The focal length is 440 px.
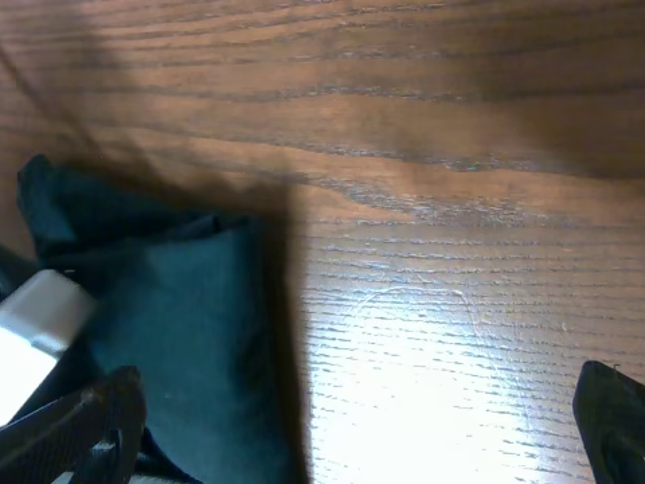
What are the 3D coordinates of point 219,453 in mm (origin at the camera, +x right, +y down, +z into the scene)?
(-45, 93, 195)

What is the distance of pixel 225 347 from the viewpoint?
0.608 feet

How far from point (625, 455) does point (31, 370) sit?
17.6cm

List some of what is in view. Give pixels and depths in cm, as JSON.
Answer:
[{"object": "shirt", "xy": [187, 309], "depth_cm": 18.8}]

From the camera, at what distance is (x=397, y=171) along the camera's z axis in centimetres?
17.5

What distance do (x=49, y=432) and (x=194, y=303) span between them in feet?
0.378

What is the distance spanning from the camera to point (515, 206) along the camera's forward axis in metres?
0.159

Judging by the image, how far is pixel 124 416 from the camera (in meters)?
0.093

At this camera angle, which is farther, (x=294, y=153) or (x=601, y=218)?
(x=294, y=153)

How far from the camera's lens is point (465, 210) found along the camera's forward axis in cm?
16.6

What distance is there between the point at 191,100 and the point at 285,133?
0.174 feet

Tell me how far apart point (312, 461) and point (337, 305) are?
0.256ft

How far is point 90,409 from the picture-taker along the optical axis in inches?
3.22

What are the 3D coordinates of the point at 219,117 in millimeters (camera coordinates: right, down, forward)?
(-47, -58, 206)

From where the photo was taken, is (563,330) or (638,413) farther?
(563,330)

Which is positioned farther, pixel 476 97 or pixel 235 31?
pixel 235 31

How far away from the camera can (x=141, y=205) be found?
8.60 inches

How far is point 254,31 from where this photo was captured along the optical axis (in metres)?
0.194
